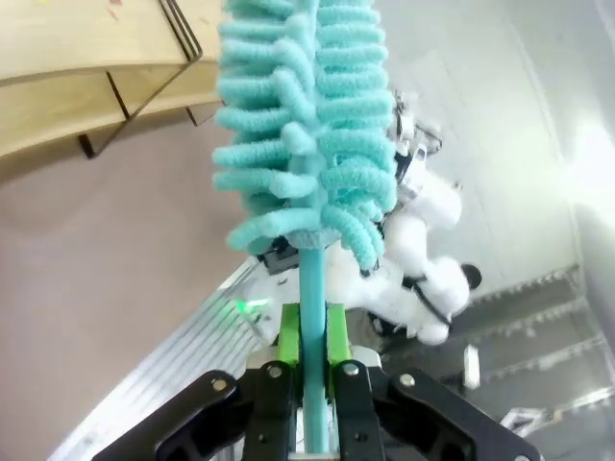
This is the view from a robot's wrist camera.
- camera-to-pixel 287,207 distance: 0.107 m
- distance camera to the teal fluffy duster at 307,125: 0.102 m
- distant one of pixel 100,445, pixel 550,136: pixel 550,136
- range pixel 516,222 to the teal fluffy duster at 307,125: 3.995 m
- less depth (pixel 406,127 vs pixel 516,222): pixel 406,127
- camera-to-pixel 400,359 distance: 3.631 m
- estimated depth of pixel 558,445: 1.723 m
